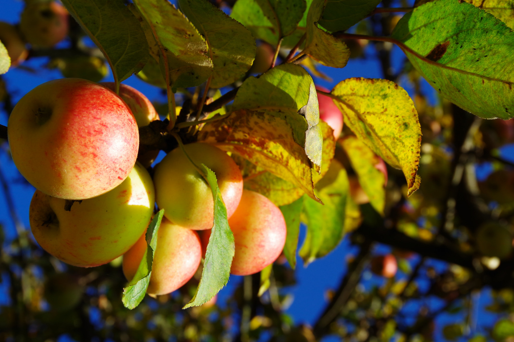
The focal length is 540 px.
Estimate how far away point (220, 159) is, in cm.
31.5
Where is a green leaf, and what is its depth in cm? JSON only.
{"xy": [215, 249], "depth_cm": 27.9}
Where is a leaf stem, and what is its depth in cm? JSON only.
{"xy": [203, 97], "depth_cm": 32.8}
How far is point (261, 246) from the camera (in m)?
0.340
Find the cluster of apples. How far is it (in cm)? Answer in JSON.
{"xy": [125, 191], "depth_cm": 29.6}
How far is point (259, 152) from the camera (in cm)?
32.5
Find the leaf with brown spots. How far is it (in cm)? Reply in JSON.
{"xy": [262, 144], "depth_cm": 31.9}
